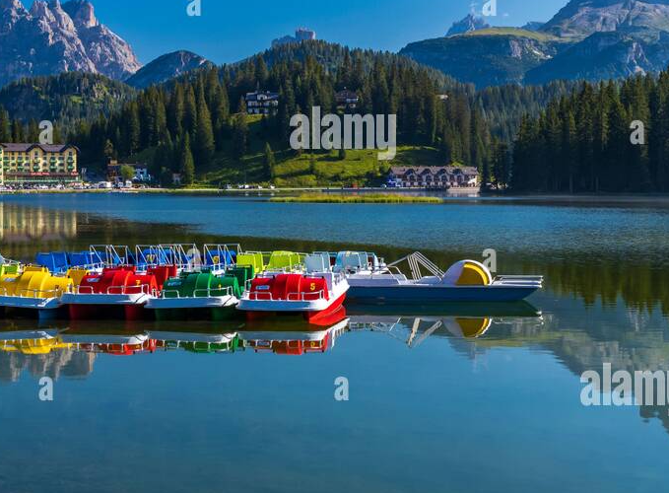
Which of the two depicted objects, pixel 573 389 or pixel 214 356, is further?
pixel 214 356

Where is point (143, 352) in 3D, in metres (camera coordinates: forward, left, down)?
(36.55, 7.43, 4.10)

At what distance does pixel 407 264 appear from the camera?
223ft

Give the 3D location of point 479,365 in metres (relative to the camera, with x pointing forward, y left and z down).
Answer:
(33.12, -5.12, 4.18)

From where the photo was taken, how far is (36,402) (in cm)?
2799

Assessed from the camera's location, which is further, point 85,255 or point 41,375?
point 85,255

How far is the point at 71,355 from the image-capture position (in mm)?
35796

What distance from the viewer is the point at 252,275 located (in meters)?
49.2

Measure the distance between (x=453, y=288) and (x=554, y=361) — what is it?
15.8 meters

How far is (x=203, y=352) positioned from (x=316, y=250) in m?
37.9

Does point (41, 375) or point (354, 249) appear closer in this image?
point (41, 375)

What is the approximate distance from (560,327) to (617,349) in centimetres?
533

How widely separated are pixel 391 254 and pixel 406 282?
2517cm

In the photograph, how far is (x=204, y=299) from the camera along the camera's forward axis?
43062 millimetres

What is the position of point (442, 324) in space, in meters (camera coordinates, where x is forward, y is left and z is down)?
(43.11, -5.00, 3.59)

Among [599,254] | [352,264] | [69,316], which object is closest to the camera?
[69,316]

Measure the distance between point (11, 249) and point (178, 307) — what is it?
4233cm

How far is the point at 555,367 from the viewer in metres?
32.4

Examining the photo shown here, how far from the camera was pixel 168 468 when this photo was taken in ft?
70.8

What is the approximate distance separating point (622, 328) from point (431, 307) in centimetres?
1144

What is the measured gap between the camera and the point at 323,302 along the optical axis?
43.0m

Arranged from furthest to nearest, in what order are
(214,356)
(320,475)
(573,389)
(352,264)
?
(352,264), (214,356), (573,389), (320,475)

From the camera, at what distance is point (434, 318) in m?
45.0
